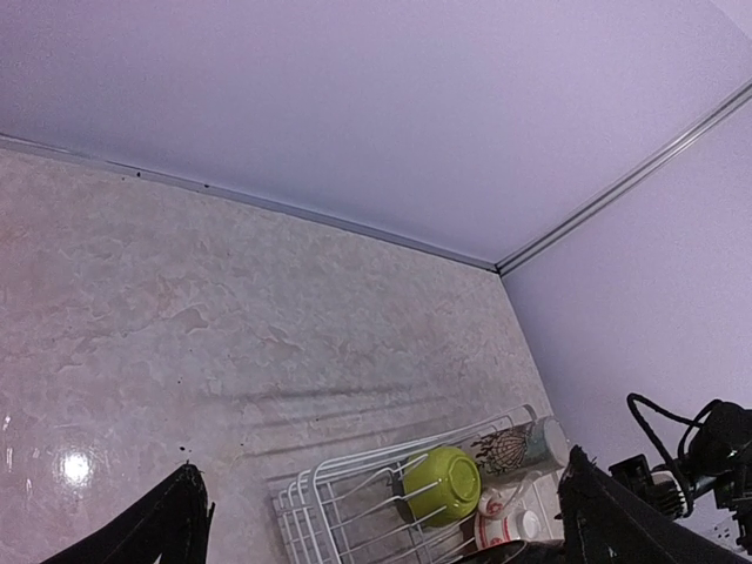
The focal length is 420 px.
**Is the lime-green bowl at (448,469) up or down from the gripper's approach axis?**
For pointing at the lime-green bowl at (448,469), the required vertical shift in the end effector's frame is down.

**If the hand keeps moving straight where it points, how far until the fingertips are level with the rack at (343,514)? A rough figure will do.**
Depth-wise, along the approach, the rack lies in front of the fingers by 20 cm.

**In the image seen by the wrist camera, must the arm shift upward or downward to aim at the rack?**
To point right at the rack, the image-frame shift for the gripper is down.

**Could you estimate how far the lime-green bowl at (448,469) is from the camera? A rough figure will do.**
The lime-green bowl appears at a camera distance of 46 cm.

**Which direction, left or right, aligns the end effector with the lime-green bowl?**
The lime-green bowl is positioned to the gripper's right.

